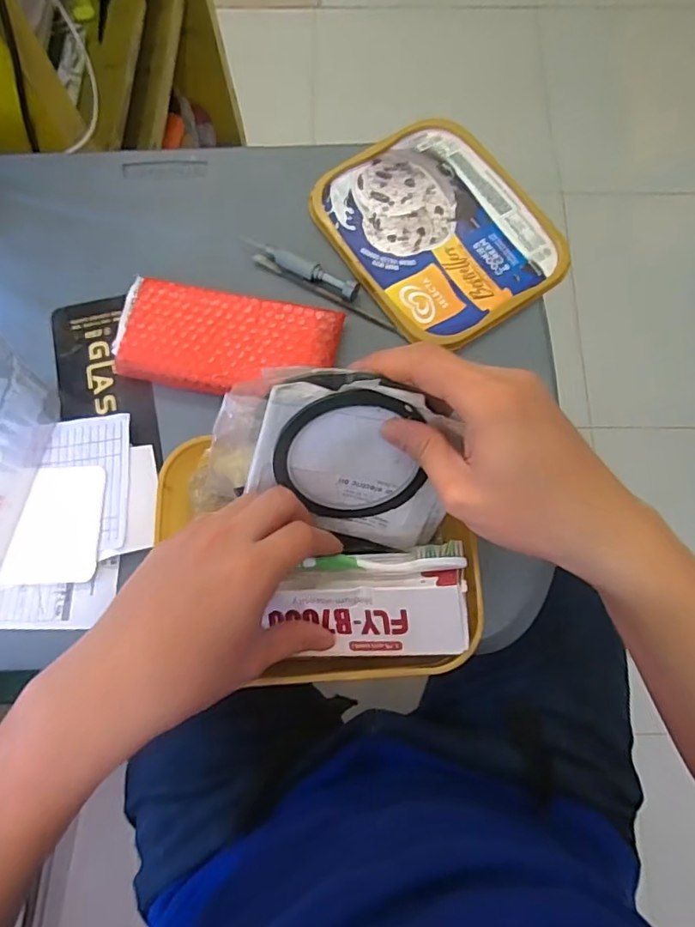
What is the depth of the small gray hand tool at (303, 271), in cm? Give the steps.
Edges: (247, 243), (358, 293)
Real span parallel to the image plane ~ 10.2 cm
Apparent span = sqrt((358 - 247)**2 + (293 - 243)**2) = 122 px
Focal length ~ 550 px
Distance = focal length * real span / apparent span = 550 * 10.2 / 122 = 46.0 cm
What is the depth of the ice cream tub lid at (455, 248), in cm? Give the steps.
Edges: (372, 144), (505, 320)
Real span parallel to the image plane ~ 19.0 cm
Apparent span = sqrt((505 - 372)**2 + (320 - 144)**2) = 221 px
Distance = focal length * real span / apparent span = 550 * 19.0 / 221 = 47.3 cm
